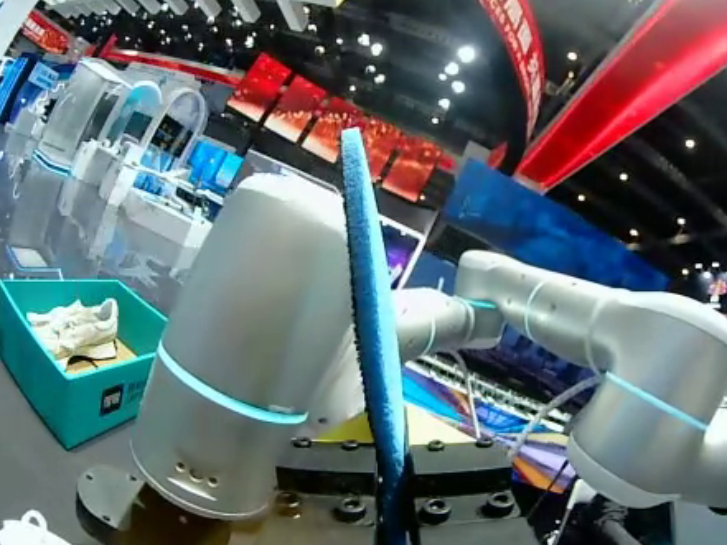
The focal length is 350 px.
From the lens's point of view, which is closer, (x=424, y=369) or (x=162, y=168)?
(x=424, y=369)

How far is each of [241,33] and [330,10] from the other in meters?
2.353

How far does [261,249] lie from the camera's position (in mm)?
154

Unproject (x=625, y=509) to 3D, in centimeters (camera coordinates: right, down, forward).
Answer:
(89.3, 85.4, 75.3)

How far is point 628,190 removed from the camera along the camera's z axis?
180.15 inches

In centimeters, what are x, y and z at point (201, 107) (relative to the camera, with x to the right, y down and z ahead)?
(-283.8, -277.8, 504.3)

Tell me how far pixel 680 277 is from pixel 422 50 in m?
6.368

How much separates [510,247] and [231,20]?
683.9 cm

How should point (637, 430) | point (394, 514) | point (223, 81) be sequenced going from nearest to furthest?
point (394, 514) → point (637, 430) → point (223, 81)

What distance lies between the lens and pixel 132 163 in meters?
4.226

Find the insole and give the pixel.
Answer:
(366, 300)

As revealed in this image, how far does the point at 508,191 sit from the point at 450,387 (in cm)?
138.1

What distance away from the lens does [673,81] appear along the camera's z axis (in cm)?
176.8

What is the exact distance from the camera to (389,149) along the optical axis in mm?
6274

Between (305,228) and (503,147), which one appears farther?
(503,147)

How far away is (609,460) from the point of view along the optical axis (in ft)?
0.629

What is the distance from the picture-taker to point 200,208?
5197 mm

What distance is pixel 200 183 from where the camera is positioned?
5852 mm
